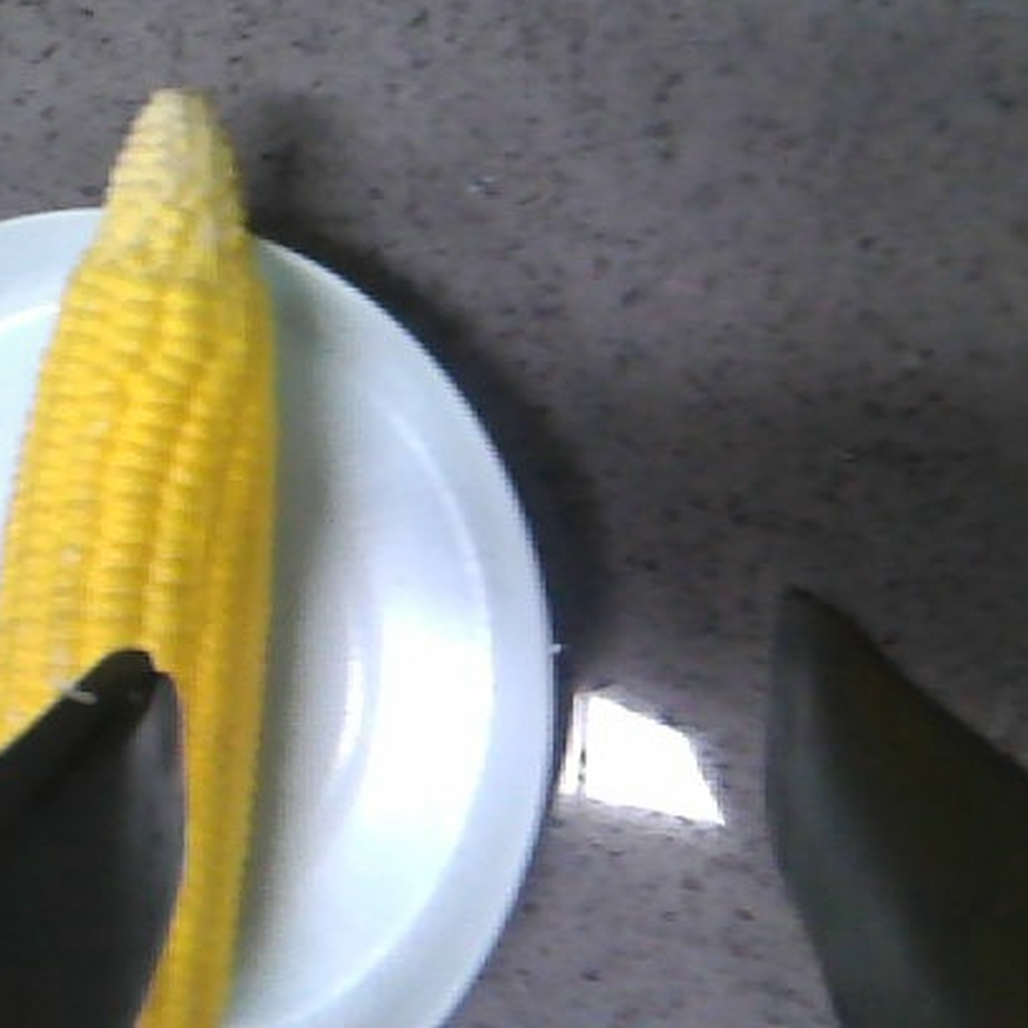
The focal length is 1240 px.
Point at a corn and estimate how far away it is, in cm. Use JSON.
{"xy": [142, 511], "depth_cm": 20.2}
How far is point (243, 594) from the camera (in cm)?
21.8
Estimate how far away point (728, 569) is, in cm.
23.4
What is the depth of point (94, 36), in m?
0.265
